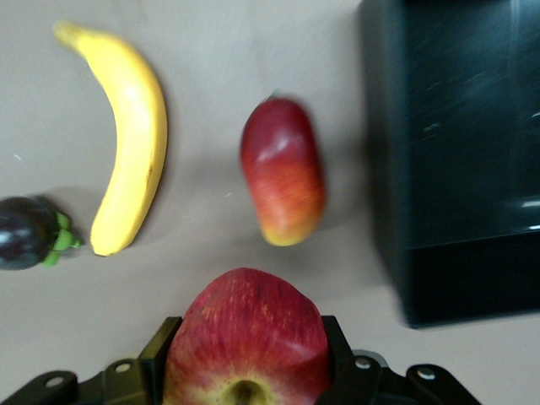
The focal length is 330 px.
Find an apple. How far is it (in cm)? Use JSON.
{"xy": [246, 337], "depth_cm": 12.0}
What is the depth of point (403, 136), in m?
0.284
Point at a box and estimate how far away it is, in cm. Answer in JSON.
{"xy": [456, 151], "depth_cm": 28.7}
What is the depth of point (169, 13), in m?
0.255
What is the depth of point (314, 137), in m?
0.250
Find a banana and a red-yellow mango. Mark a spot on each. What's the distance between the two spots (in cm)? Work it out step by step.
Banana: pixel (127, 135), depth: about 25.1 cm
Red-yellow mango: pixel (283, 169), depth: about 24.0 cm
Difference in the image plane: about 12.3 cm
Depth difference = 25.1 - 24.0 = 1.1 cm
Straight-line distance = sqrt(difference in the image plane^2 + depth difference^2) = sqrt(12.3^2 + 1.1^2) = 12.3 cm
